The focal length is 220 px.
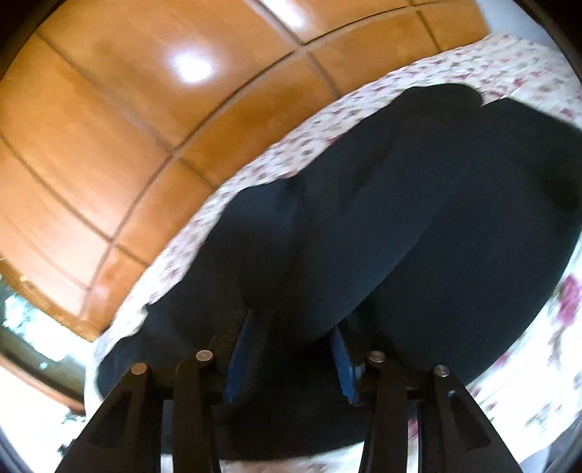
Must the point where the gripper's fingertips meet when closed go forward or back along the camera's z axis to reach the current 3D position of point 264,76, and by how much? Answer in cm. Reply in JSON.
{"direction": "forward", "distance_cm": 23.4}

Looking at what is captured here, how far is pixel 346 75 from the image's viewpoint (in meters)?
0.376

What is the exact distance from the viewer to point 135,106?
336mm

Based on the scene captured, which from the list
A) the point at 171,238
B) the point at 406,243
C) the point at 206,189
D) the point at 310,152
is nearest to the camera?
the point at 406,243

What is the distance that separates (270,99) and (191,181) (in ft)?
0.891

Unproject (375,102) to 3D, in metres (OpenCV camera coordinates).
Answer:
(0.139, -0.243, 0.282)

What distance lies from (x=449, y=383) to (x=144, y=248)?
29.61 inches

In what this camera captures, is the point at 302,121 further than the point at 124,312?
No

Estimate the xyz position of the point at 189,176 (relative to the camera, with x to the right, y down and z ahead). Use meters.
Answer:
(-0.245, -0.189, 0.489)

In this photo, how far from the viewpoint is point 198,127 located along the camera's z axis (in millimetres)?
415

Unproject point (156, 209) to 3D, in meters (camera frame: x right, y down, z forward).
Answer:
(-0.364, -0.120, 0.527)

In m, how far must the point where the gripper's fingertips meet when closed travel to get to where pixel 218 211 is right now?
0.328

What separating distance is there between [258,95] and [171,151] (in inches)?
9.37

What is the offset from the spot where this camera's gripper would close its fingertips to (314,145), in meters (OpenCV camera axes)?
(0.036, -0.198, 0.177)

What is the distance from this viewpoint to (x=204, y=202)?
0.542m

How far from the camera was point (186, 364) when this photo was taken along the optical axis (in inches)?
2.56

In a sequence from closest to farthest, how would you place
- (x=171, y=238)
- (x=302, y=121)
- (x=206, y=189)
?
(x=302, y=121), (x=206, y=189), (x=171, y=238)

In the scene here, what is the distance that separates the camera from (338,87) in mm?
397

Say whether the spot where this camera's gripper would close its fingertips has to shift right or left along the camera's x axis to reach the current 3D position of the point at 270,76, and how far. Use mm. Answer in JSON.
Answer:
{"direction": "left", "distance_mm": 42}

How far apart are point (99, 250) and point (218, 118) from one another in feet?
1.958

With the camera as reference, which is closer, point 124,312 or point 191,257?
point 191,257

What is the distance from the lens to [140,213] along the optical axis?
523 millimetres

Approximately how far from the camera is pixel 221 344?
80 mm

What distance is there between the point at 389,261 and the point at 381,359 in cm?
5.6

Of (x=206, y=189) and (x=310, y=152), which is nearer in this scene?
(x=310, y=152)

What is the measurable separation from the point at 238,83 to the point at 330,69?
0.675 ft

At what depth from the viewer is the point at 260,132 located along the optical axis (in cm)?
45.1
